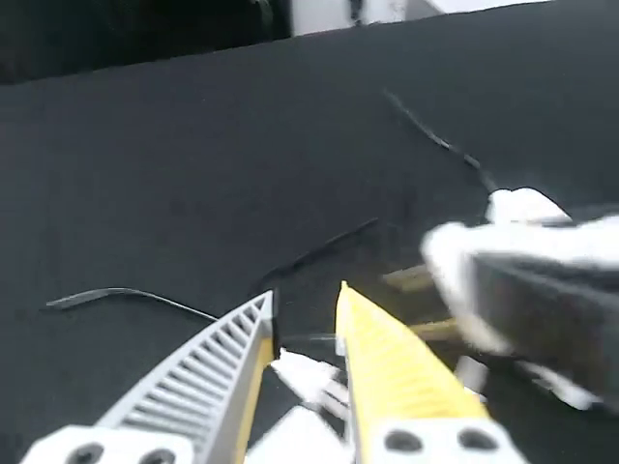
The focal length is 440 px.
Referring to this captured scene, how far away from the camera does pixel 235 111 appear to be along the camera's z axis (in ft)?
1.21

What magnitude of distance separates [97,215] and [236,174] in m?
0.10

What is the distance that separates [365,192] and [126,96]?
0.752 feet

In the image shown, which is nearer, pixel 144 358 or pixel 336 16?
pixel 144 358

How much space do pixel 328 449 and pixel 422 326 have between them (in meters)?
0.08

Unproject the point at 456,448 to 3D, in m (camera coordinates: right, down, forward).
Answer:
(0.025, 0.035, 0.070)

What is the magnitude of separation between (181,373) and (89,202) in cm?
25.4

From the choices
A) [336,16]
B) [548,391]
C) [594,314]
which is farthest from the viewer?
[336,16]

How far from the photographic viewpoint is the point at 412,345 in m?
0.10

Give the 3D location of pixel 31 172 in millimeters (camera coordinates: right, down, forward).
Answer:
(-199, -40, 329)

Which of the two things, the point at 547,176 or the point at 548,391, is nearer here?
the point at 548,391

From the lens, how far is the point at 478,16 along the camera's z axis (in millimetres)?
470

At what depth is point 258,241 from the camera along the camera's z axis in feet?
0.93

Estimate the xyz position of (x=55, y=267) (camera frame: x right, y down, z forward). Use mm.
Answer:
(-151, 25, 274)

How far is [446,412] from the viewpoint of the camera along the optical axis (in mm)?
80

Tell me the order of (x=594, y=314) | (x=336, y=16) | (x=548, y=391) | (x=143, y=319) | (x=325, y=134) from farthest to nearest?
1. (x=336, y=16)
2. (x=325, y=134)
3. (x=143, y=319)
4. (x=548, y=391)
5. (x=594, y=314)

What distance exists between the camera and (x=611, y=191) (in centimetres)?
30.7

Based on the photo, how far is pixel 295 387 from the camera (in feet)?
0.72

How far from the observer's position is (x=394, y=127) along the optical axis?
1.168 feet

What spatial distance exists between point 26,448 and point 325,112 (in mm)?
298

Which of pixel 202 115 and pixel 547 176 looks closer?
pixel 547 176

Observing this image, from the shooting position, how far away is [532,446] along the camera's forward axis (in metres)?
0.20

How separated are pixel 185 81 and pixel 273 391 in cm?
29.1
